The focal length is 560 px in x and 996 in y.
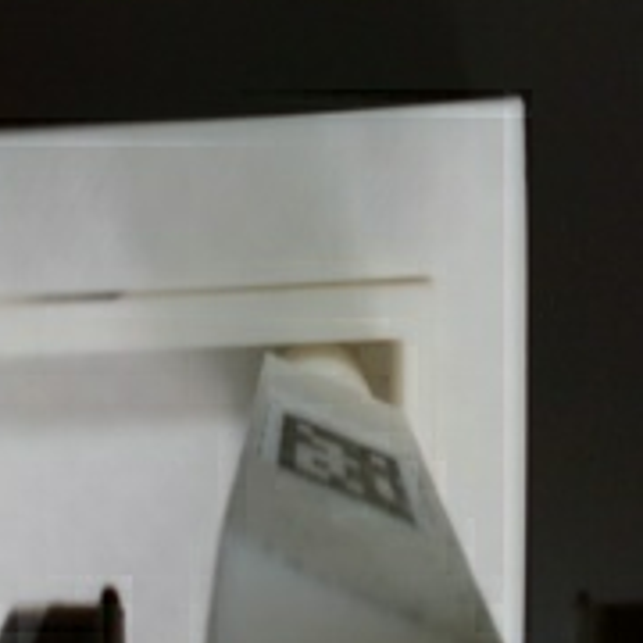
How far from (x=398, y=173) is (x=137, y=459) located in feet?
0.259

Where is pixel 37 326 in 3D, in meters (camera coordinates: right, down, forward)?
(-0.059, 0.001, 0.117)

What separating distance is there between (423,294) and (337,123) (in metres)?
0.027

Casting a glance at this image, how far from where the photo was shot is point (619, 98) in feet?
0.485

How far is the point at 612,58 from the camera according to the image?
0.147 meters

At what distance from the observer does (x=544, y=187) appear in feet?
0.487

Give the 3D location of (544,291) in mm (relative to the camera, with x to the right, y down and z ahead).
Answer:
(59, -4, 150)

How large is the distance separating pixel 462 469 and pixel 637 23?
3.23 inches

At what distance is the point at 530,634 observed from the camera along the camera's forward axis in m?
0.156

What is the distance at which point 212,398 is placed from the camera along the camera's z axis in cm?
14.5

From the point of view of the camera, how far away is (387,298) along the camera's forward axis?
0.121 m

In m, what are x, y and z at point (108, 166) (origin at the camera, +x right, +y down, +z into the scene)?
(-0.044, -0.018, 0.117)

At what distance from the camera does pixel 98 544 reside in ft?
0.482

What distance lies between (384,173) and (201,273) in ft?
0.132

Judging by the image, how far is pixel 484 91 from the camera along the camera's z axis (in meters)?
0.146

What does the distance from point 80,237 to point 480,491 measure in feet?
0.298

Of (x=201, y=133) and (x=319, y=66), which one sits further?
(x=319, y=66)

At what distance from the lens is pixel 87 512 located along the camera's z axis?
0.481 feet

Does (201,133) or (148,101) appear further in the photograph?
(148,101)

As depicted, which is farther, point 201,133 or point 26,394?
point 26,394

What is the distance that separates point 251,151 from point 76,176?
3.6 cm
